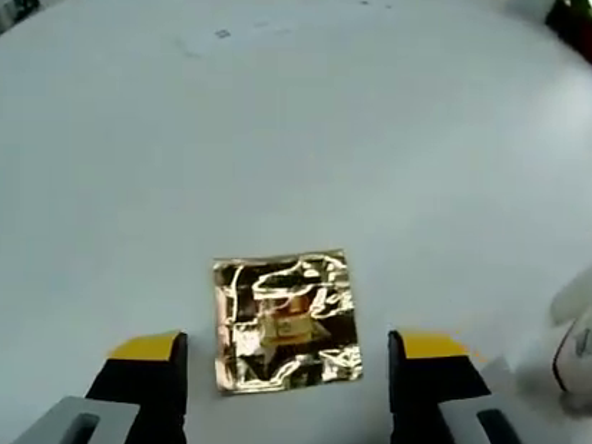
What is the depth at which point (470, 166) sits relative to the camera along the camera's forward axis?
18.4 cm

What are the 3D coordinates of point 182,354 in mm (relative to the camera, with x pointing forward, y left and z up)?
(96, 40, -48)

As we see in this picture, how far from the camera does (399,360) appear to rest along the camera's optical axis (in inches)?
3.23

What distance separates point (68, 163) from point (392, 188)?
0.22 meters

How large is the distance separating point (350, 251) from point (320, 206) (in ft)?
0.10

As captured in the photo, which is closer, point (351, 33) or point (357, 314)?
point (357, 314)

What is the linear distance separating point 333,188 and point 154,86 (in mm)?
166

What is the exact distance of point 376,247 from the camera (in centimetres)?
15.2

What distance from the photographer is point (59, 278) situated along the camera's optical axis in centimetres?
12.9

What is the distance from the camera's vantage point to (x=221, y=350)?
4.83 inches

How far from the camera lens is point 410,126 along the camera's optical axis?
19.7 cm

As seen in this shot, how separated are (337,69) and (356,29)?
3.68 inches

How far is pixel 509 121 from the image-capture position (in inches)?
8.53

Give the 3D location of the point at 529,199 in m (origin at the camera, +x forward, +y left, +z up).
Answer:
(0.174, -0.172, 0.013)

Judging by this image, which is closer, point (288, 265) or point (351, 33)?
point (288, 265)

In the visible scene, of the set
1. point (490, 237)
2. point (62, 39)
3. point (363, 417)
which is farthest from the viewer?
point (62, 39)

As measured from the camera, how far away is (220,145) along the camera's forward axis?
0.18 m

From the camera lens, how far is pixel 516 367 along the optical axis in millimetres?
119

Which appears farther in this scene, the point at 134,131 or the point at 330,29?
the point at 330,29

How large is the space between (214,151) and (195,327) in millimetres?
104

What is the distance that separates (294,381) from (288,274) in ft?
0.17

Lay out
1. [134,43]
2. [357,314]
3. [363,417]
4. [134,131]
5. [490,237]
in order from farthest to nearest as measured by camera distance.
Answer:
[134,43] → [134,131] → [490,237] → [357,314] → [363,417]

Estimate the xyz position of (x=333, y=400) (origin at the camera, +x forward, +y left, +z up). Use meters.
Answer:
(0.115, -0.017, -0.077)
